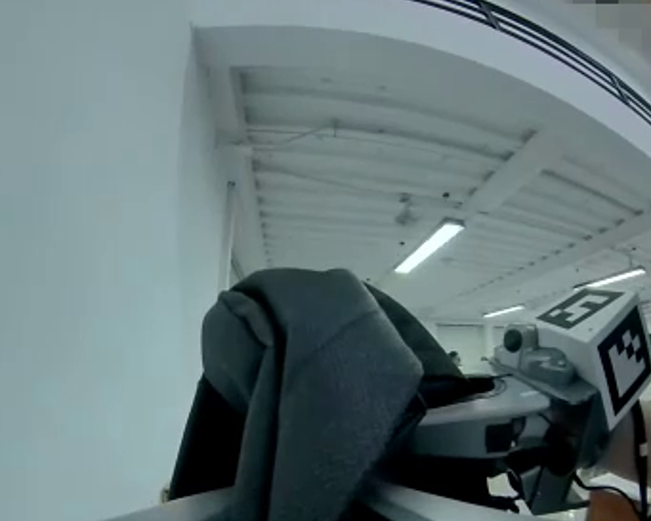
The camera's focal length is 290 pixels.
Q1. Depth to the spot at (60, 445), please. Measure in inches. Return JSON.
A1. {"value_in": 12.1}

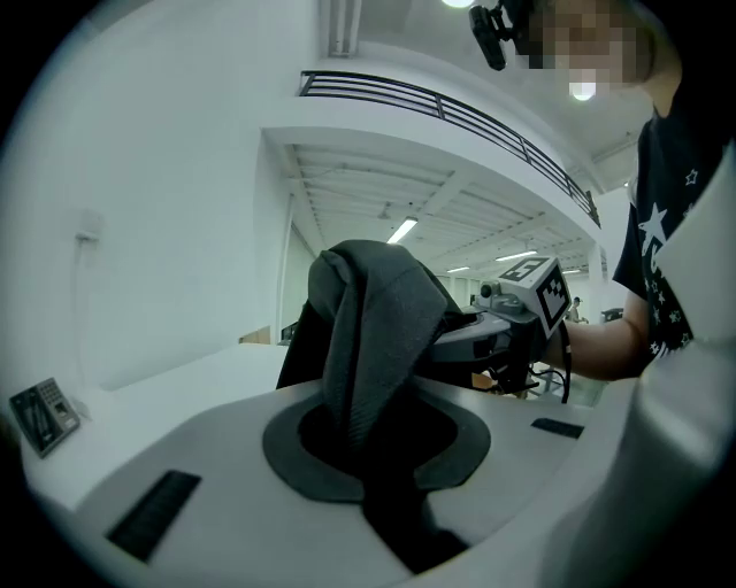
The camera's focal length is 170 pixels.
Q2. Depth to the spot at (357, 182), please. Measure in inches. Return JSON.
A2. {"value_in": 85.9}

